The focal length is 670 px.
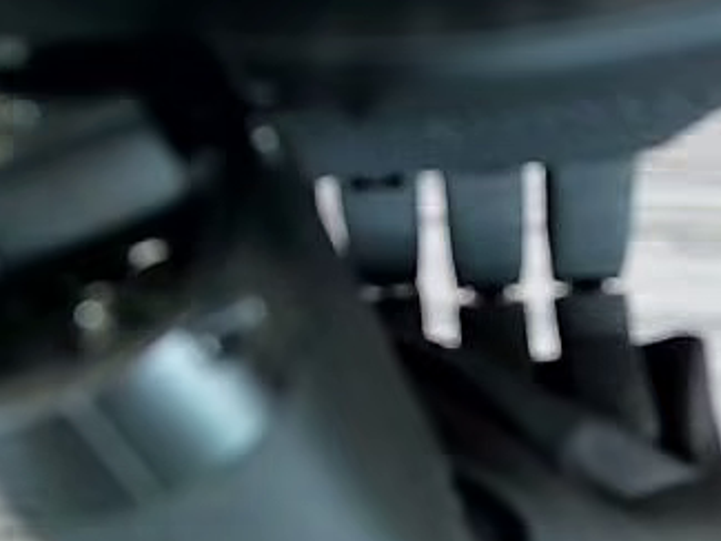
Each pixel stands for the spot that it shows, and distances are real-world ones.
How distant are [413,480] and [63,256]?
4.7 centimetres

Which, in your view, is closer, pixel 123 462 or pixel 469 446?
pixel 123 462

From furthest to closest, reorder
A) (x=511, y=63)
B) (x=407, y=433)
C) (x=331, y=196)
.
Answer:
1. (x=331, y=196)
2. (x=407, y=433)
3. (x=511, y=63)

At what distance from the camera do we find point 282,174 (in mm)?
77

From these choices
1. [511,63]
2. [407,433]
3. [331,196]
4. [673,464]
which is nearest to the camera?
[511,63]

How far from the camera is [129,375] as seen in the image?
0.06 metres

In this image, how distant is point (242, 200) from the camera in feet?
0.23

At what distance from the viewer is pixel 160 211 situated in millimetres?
68

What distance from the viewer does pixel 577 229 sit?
0.14 metres

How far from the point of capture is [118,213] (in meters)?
0.07

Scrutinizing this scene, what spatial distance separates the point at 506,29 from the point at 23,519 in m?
0.06

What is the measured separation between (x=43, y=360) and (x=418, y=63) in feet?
0.14

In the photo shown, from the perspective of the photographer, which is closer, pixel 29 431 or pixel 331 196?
pixel 29 431

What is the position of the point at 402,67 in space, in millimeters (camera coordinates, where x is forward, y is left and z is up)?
(59, -4, 18)

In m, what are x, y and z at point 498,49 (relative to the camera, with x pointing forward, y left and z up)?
(0.057, -0.012, 0.019)

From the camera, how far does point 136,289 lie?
0.07 metres

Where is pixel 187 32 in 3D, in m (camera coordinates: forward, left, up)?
(0.059, 0.014, 0.020)

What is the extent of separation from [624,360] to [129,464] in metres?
0.11

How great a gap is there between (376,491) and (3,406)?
0.124ft

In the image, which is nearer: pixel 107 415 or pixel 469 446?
pixel 107 415

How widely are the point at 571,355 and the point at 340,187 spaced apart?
65mm

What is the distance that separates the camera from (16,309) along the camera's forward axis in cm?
7.2

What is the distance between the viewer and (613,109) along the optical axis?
72mm
